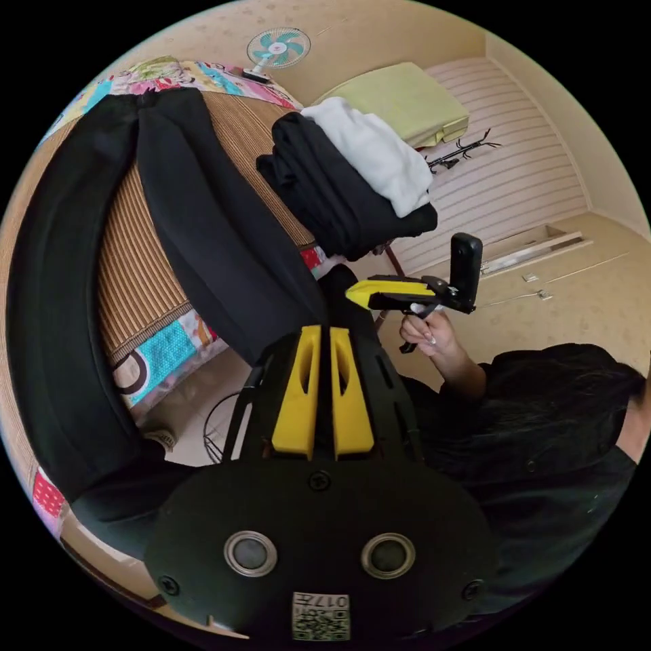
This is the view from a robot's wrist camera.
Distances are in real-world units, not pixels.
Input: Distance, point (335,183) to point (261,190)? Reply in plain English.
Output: Just about 15.2 centimeters.
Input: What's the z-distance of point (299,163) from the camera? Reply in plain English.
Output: Roughly 27.6 centimeters from the viewpoint.
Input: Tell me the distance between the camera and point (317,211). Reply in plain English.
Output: Somewhere near 34.6 centimeters.
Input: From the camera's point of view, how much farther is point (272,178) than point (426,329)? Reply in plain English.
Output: My estimate is 5.8 centimeters.
